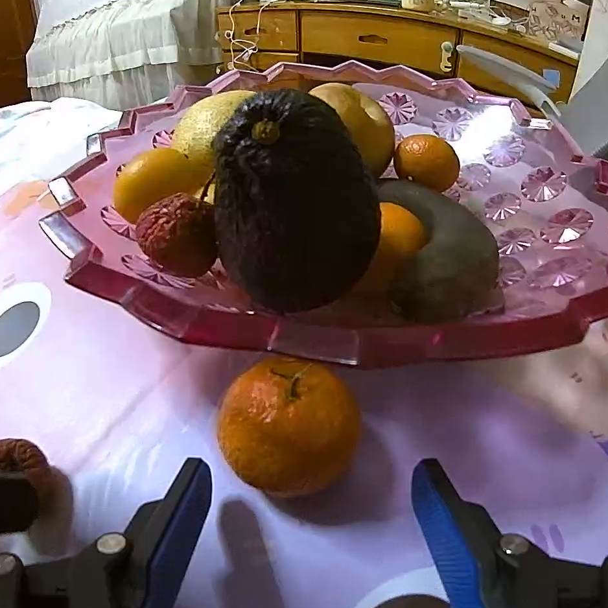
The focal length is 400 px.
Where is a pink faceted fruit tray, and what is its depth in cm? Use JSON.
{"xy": [557, 317], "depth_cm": 8.2}
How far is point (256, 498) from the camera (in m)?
0.131
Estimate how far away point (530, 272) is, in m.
0.148
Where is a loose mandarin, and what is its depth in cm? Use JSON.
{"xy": [286, 426], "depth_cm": 11.0}
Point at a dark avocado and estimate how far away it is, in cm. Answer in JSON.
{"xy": [297, 207], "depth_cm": 9.8}
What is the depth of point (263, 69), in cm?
106.6
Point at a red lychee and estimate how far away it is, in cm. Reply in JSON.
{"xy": [176, 235], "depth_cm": 11.8}
